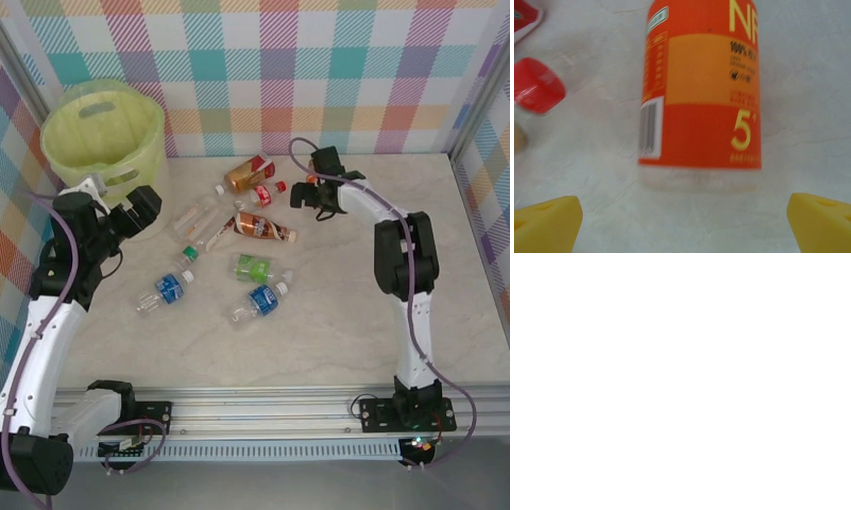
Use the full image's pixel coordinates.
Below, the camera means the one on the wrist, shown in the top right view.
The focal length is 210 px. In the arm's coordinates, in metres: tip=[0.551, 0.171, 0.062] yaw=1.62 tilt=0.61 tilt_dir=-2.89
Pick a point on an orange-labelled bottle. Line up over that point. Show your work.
Orange-labelled bottle: pixel (703, 95)
Going straight down, the gripper lands at: (692, 189)
Offset right in the image ~ 0.011 m
Offset up in the image ~ 0.045 m
Image right, in the arm's axes = (cos(yaw), sin(yaw)) = (cos(1.62), sin(1.62)) = (-0.049, 0.999)
Image up, in the arm's axes = (-sin(yaw), cos(yaw)) = (-0.999, -0.049)
Move = offset right * image right + offset up * image up = 0.011 * (-0.049, 0.999) + 0.045 * (-0.999, -0.049) = (-0.045, 0.009) m
Goal = tip + move = (0.551, 0.171) + (-0.045, 0.009) = (0.506, 0.180) m
Length of the move = sqrt((-0.045)**2 + 0.009**2) = 0.046 m
Lined up before moving (within 0.02 m)? 0.046 >= 0.02, so no
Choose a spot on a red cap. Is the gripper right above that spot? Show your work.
Red cap: pixel (537, 85)
Going straight down, the gripper lands at: (692, 189)
Offset right in the image ~ -0.080 m
Offset up in the image ~ 0.062 m
Image right, in the arm's axes = (cos(yaw), sin(yaw)) = (cos(1.62), sin(1.62)) = (-0.049, 0.999)
Image up, in the arm's axes = (-sin(yaw), cos(yaw)) = (-0.999, -0.049)
Move = offset right * image right + offset up * image up = -0.080 * (-0.049, 0.999) + 0.062 * (-0.999, -0.049) = (-0.058, -0.083) m
Goal = tip + move = (0.551, 0.171) + (-0.058, -0.083) = (0.493, 0.088) m
Length of the move = sqrt((-0.058)**2 + (-0.083)**2) = 0.101 m
Lined up (within 0.02 m)? 0.101 >= 0.02, so no
